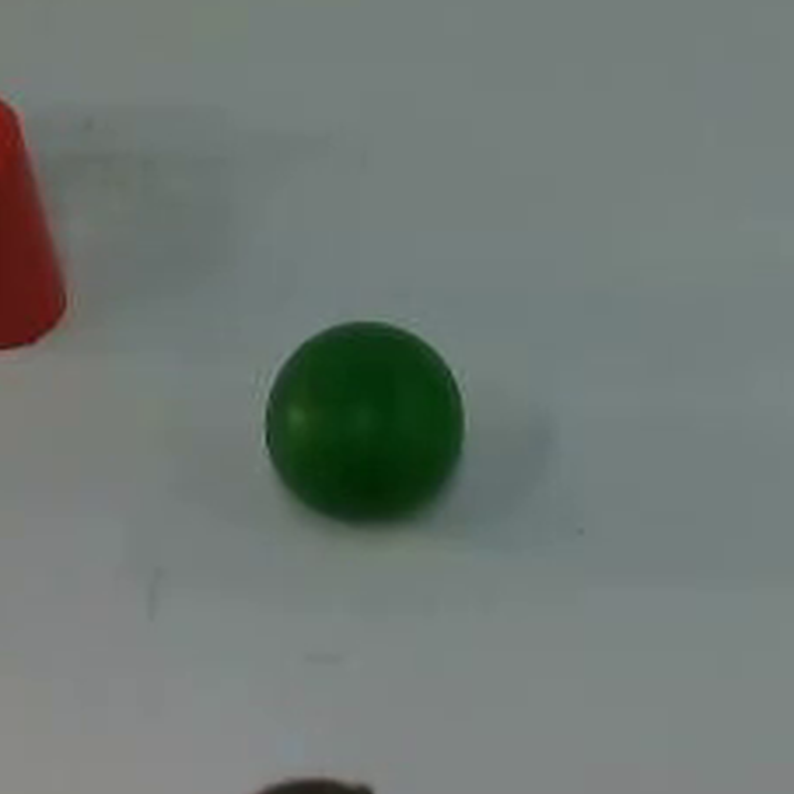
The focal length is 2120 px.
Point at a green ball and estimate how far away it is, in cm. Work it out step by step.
Pixel: (369, 410)
Opposite edges: (267, 421), (463, 421)
Size in the image = 463 − 267 = 196 px
Real size ≈ 4.2 cm
Distance from the camera = focal length × real size / size in the image = 2120 × 4.2 / 196 = 45.4 cm
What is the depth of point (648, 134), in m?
0.551
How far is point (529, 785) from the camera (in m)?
0.430
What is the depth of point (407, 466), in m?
0.454
